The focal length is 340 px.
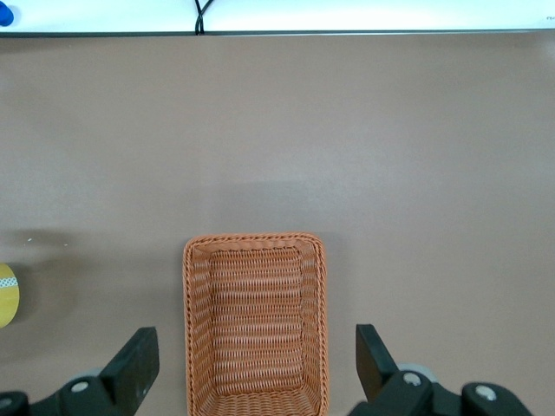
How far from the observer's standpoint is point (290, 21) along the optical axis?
641 mm

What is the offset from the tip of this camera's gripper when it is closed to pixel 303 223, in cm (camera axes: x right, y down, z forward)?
(5.5, -3.4, 47.3)

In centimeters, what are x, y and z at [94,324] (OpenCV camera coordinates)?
(-34.7, 21.6, 62.3)

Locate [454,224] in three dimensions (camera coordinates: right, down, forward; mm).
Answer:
(338, 30, 644)

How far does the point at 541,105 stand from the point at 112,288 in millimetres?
896

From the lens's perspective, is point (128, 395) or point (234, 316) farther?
point (234, 316)

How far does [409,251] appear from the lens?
0.642 meters

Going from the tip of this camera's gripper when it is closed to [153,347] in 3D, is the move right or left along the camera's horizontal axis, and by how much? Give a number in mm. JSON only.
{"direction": "left", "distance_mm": 44}

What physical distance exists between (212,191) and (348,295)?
323mm

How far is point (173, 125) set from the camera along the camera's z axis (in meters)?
0.632

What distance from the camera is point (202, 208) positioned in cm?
63.2

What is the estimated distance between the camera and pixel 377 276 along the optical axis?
2.100ft

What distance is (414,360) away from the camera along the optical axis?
640mm

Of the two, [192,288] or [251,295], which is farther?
[251,295]

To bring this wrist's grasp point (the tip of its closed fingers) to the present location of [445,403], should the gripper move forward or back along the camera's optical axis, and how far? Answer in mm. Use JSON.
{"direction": "back", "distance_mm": 64}

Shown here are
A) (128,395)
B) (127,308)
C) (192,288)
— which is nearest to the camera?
(128,395)

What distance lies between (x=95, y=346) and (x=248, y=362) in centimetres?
28.7

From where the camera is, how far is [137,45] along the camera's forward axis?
631 millimetres

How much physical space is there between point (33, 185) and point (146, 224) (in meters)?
0.223

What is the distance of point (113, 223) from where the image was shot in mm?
627

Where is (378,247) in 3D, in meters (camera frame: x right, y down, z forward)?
(0.189, 0.073, 0.640)

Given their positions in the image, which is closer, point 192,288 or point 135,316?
point 192,288

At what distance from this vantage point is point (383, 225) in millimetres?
641

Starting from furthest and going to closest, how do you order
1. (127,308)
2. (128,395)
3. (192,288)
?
(127,308)
(192,288)
(128,395)

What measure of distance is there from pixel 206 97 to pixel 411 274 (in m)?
0.516

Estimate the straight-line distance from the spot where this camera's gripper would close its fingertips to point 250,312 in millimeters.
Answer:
489

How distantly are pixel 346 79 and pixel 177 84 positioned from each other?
322 mm
